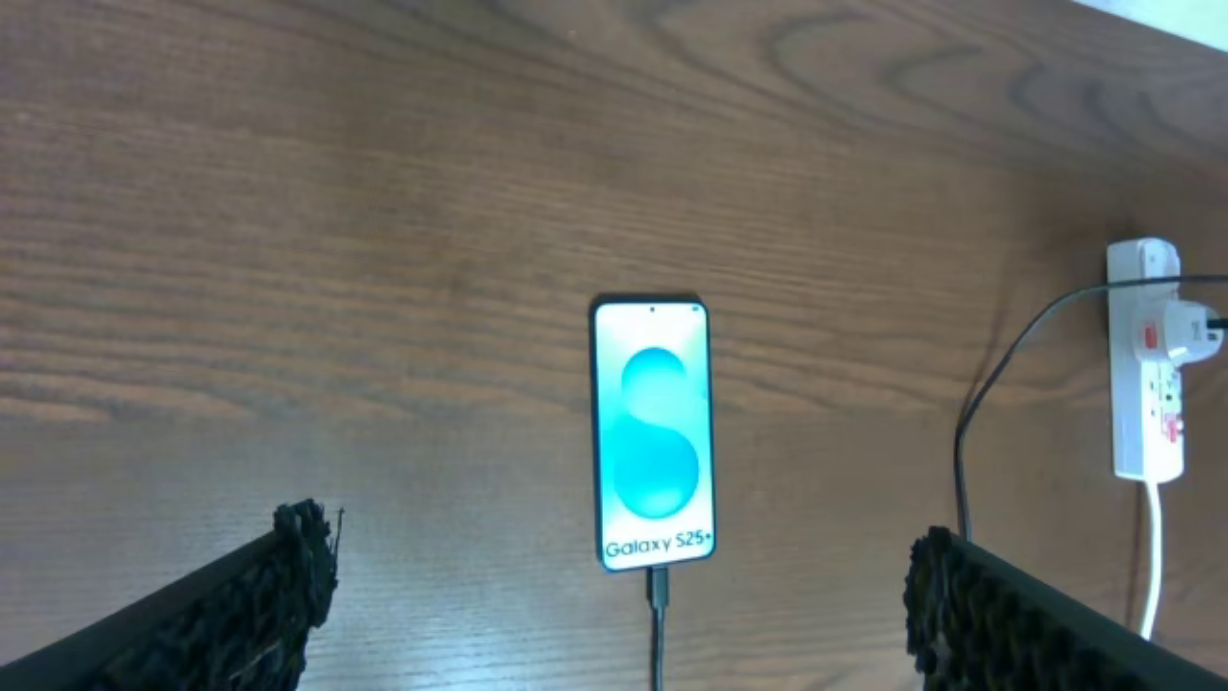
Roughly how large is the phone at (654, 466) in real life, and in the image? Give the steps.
Actual span: about 15.9 cm
Opposite edges: (647, 296), (658, 563)
Apparent span = sqrt((658 - 647)^2 + (563 - 296)^2) = 267 px
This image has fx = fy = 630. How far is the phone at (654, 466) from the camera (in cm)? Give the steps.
Distance from the camera = focal length * actual span / apparent span = 630 * 15.9 / 267 = 37.5 cm
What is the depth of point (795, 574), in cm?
41.3
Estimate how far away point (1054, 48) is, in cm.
52.8
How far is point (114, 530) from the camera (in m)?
0.283
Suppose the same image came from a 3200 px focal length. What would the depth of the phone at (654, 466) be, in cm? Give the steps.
Distance from the camera = focal length * actual span / apparent span = 3200 * 15.9 / 267 = 190.6 cm
